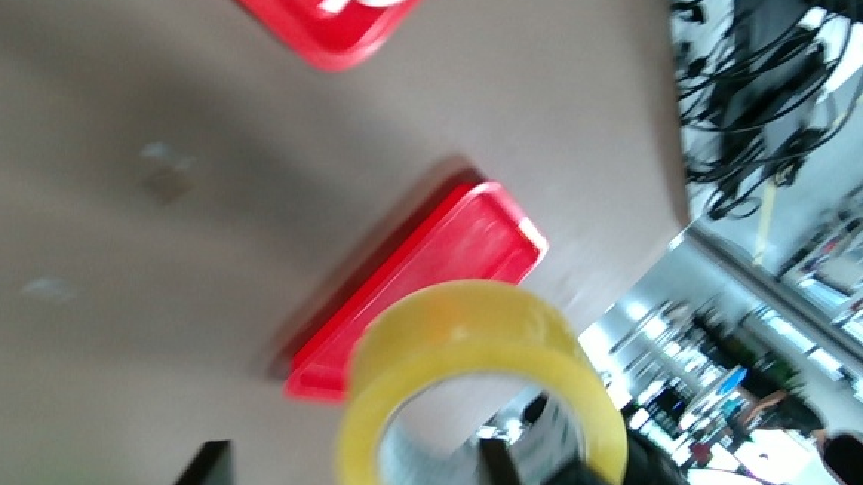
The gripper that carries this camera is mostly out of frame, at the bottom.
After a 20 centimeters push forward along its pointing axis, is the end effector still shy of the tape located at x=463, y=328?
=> Nope
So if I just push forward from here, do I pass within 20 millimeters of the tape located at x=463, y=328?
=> Nope
